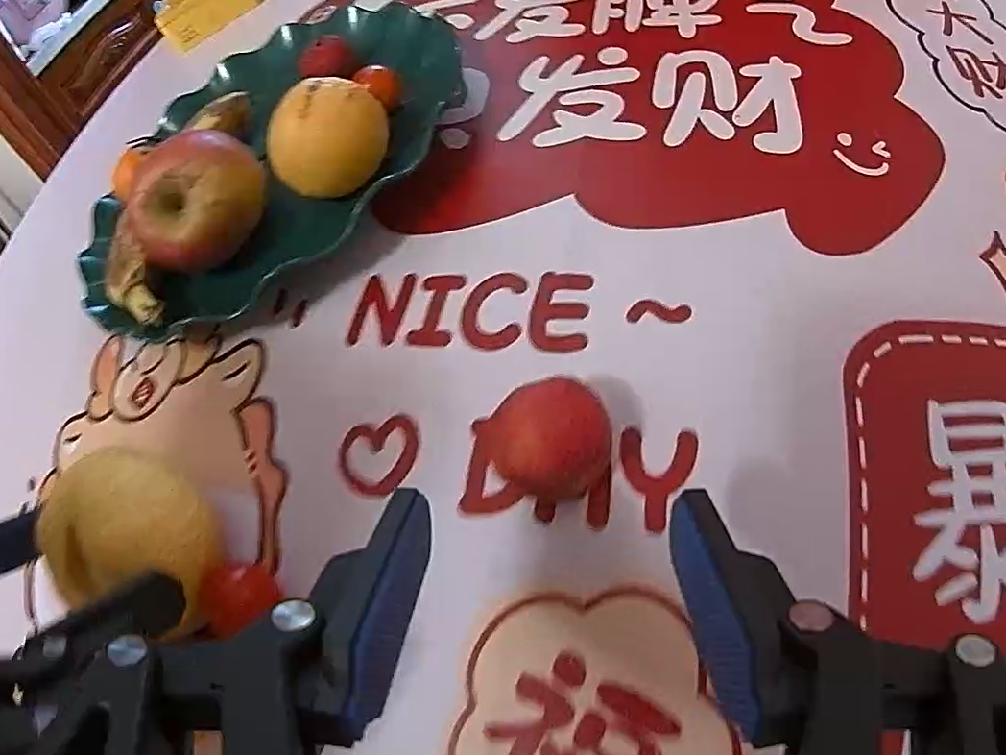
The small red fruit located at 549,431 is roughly 3.3 cm across.
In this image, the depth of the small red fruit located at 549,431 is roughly 14.8 cm.
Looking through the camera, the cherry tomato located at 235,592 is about 14.9 cm away.
